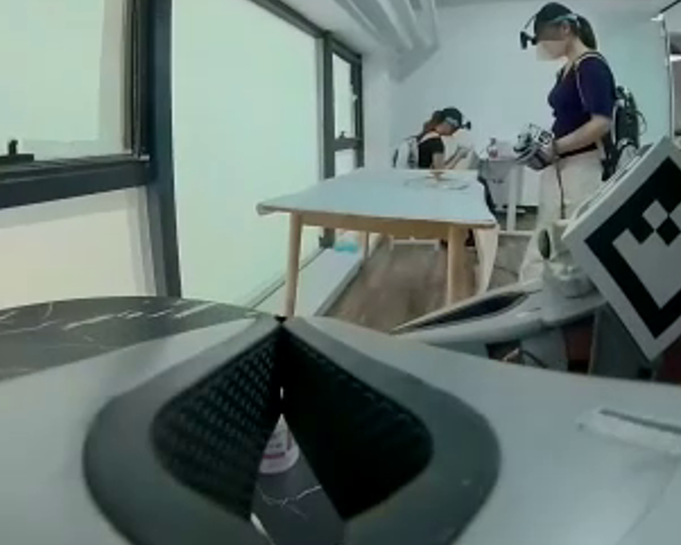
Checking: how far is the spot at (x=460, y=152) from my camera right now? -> The depth is 264.4 centimeters.
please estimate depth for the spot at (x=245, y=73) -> Maybe 140.4 centimeters.
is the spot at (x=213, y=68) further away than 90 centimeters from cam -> Yes
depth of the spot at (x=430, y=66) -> About 332.0 centimeters from the camera.
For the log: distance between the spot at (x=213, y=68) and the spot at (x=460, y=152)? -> Close to 211.8 centimeters.
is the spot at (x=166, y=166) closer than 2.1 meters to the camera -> Yes
